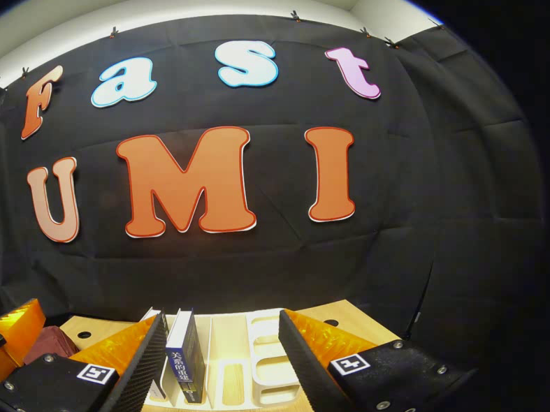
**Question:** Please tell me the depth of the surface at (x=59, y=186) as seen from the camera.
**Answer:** Around 429 millimetres

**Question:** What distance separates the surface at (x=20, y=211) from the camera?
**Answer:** Around 379 millimetres

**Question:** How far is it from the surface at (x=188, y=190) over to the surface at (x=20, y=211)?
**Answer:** Around 636 millimetres

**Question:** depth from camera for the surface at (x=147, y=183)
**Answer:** Around 497 millimetres

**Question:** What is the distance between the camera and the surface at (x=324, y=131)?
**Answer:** Around 605 millimetres

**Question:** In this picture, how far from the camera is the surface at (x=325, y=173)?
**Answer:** Around 613 millimetres

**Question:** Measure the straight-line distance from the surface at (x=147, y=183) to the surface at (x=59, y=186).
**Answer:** Around 311 millimetres

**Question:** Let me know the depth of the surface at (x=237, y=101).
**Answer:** Around 541 millimetres

